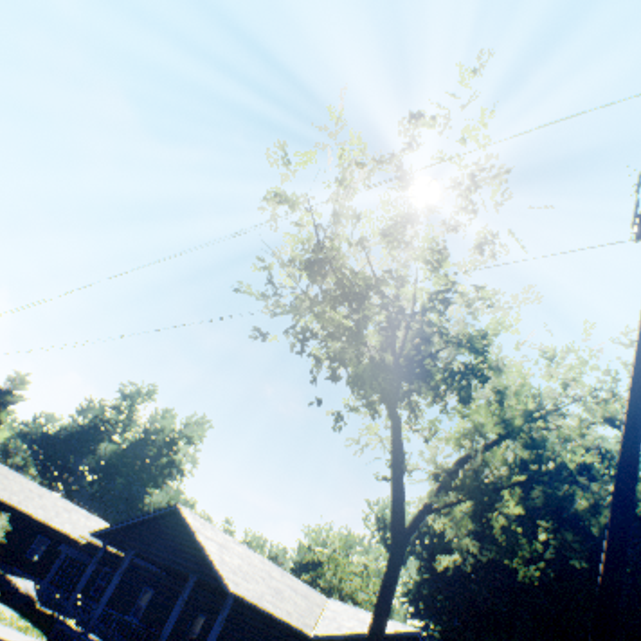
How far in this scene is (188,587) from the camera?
70.3 feet

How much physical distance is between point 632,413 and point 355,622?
869 inches

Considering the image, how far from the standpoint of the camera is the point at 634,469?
6.00 metres

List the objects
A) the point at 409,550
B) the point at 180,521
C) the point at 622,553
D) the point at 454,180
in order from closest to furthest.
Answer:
the point at 622,553 → the point at 454,180 → the point at 180,521 → the point at 409,550

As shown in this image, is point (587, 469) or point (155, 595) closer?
point (155, 595)

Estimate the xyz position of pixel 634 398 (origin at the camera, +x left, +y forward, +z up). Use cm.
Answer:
(-354, 643, -87)

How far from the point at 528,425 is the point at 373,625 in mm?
8592

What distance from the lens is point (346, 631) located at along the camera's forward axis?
2281 centimetres

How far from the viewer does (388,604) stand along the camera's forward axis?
1565 centimetres

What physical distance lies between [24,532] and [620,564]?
45189mm

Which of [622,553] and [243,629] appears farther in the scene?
[243,629]

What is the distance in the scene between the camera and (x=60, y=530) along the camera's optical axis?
1660 inches

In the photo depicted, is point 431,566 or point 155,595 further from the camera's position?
point 431,566

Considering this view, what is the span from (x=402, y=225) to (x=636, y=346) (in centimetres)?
1011

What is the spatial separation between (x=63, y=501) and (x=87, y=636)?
27.6 m

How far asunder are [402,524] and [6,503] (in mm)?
35047

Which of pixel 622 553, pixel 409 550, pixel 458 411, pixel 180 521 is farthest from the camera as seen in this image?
pixel 409 550

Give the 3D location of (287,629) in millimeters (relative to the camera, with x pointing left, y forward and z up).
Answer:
(1306, 23721, -12586)

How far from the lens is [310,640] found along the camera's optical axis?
74.5ft

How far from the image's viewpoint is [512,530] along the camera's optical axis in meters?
15.8

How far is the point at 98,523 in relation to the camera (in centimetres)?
4910

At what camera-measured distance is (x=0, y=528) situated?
26.8 m

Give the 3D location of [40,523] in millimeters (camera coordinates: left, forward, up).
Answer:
(20324, 42438, -14700)
